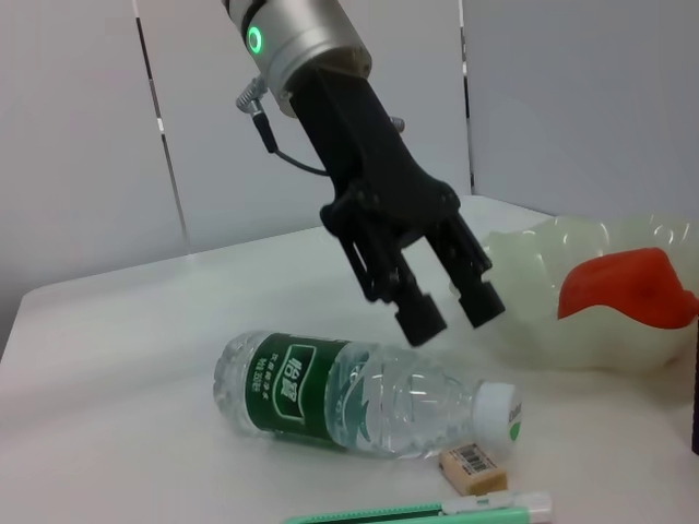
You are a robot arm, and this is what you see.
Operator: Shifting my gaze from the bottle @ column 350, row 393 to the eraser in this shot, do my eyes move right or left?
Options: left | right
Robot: right
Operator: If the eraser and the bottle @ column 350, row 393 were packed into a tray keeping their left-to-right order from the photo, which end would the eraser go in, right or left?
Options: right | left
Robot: right
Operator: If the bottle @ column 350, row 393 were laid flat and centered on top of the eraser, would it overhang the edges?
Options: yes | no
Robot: yes
